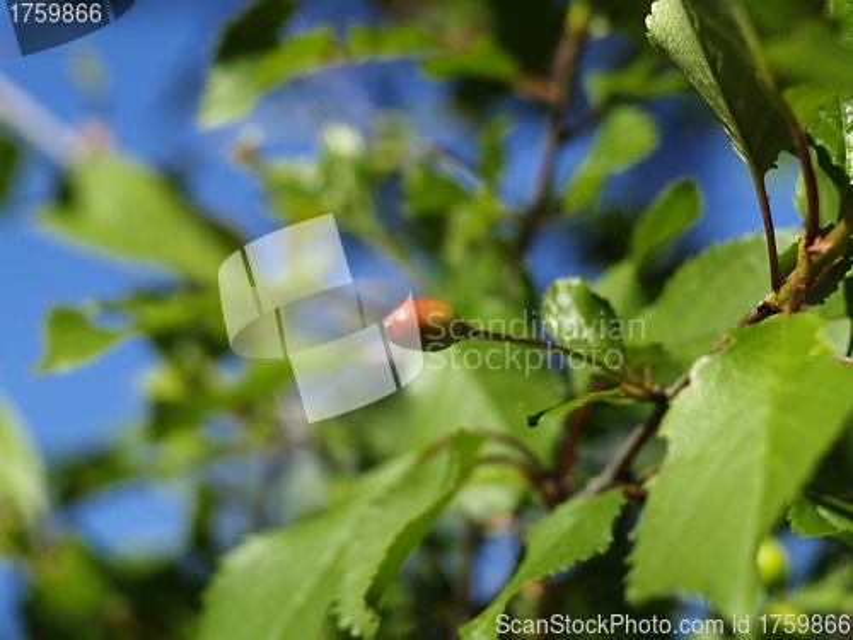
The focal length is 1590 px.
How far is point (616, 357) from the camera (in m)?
0.189
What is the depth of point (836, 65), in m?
0.144
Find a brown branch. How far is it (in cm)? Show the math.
Location: (659, 415)
Edge pixels: (587, 494), (763, 301)
Size in the image = sqrt((763 - 587)^2 + (494 - 301)^2) = 261 px
Real size: about 3.4 cm
Distance from the camera = focal length * real size / size in the image = 1590 * 3.4 / 261 = 20.7 cm
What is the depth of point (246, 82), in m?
0.288
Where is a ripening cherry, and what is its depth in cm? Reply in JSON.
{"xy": [423, 325], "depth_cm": 17.4}
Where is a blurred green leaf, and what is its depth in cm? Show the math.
Location: (299, 62)
Edge pixels: (203, 96), (427, 31)
Size in the image = sqrt((427 - 203)^2 + (96 - 31)^2) = 233 px
Real size: about 4.3 cm
Distance from the camera = focal length * real size / size in the image = 1590 * 4.3 / 233 = 29.3 cm
